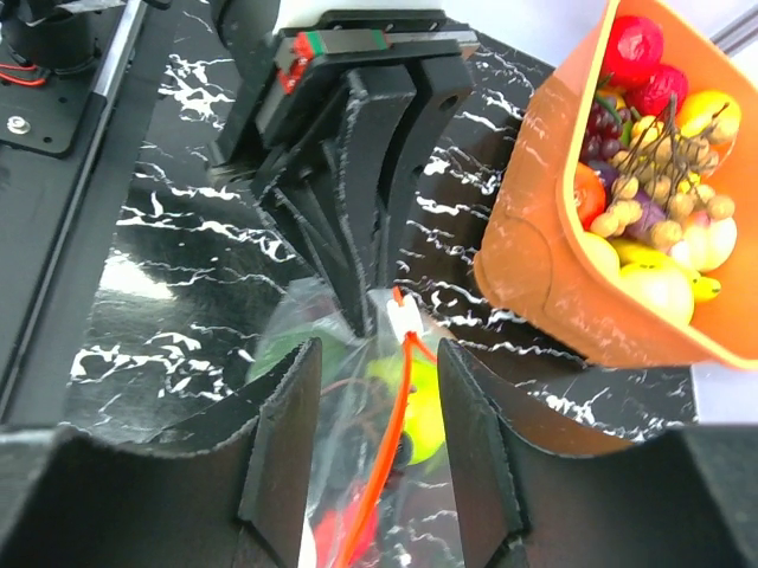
**Question:** In this wrist-cam shot, is the apple at [661, 289] right of the fingers? Write 1 for yes and 0 for no.
**Answer:** 1

**Question:** How far should the end effector advance along its axis to be level with the apple at [661, 289]?
**Answer:** around 7.2 in

